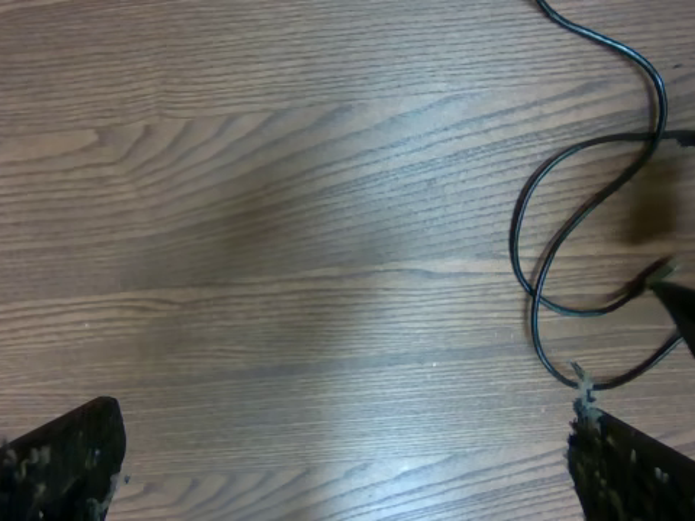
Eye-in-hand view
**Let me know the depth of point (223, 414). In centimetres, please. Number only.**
38.0

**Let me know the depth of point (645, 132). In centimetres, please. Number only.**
34.5

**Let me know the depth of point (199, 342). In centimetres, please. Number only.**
37.1

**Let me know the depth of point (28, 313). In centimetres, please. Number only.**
36.7

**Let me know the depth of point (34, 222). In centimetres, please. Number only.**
35.6

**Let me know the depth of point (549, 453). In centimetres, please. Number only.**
38.6

